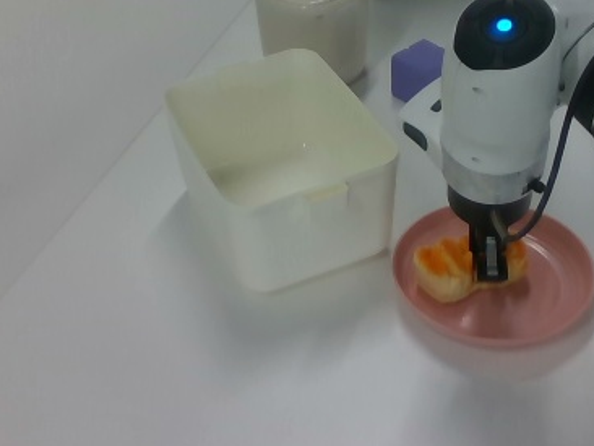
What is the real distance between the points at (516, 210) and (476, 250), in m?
0.090
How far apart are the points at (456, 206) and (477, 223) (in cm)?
2.3
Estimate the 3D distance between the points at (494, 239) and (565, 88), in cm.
18.5
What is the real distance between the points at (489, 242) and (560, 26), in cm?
25.3
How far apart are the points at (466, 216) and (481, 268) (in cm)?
5.3
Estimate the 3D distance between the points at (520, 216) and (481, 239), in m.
0.041
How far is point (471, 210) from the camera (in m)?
0.838
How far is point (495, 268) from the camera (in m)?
0.867
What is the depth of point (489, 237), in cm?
86.7
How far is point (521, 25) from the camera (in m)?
0.684
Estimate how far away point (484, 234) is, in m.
0.863
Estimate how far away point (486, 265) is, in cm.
87.3
